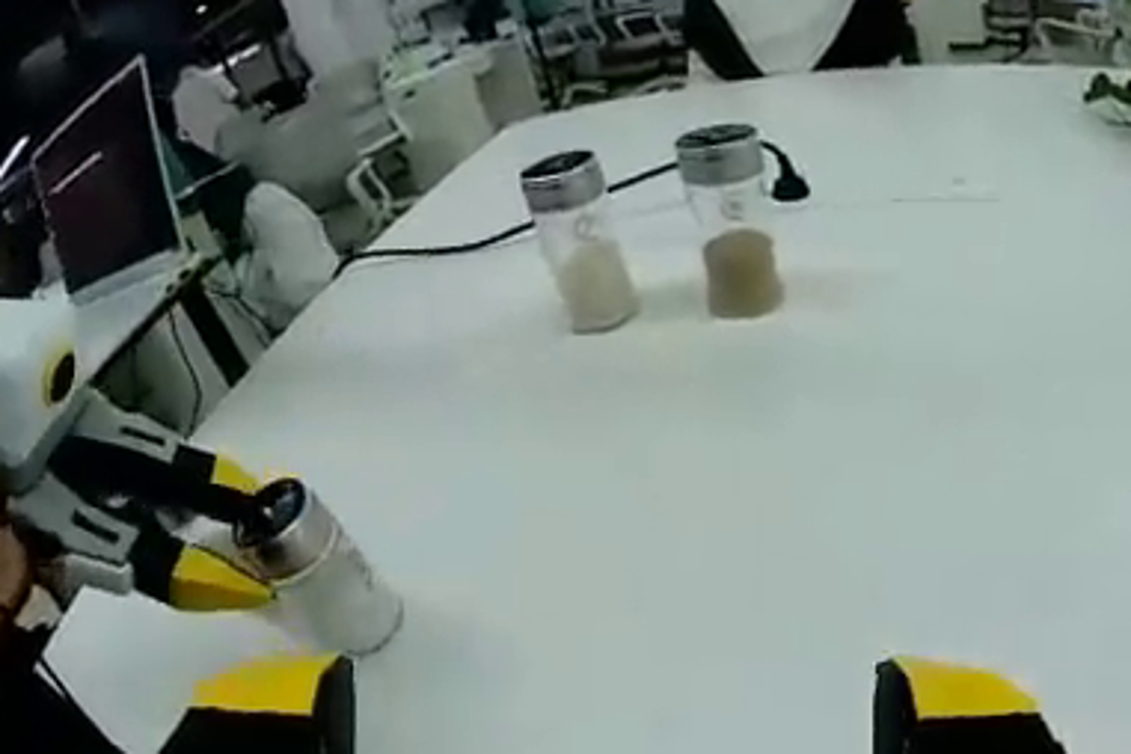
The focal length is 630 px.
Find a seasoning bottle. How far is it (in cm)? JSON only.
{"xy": [565, 188], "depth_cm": 38.7}
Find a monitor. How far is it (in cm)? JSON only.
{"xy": [102, 188], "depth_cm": 53.6}
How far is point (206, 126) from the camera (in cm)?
303.4
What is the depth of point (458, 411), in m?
0.418
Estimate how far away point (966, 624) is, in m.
0.209
